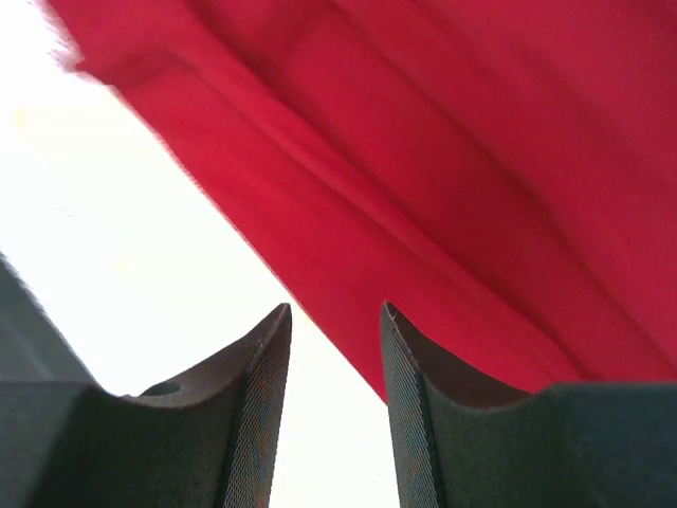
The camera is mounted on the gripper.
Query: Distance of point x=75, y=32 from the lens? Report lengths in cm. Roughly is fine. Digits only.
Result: 30
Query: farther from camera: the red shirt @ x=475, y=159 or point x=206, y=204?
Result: point x=206, y=204
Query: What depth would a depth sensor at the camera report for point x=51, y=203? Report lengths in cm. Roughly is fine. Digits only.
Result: 34
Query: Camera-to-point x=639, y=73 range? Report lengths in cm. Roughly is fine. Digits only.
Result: 19
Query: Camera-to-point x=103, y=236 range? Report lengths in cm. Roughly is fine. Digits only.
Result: 33
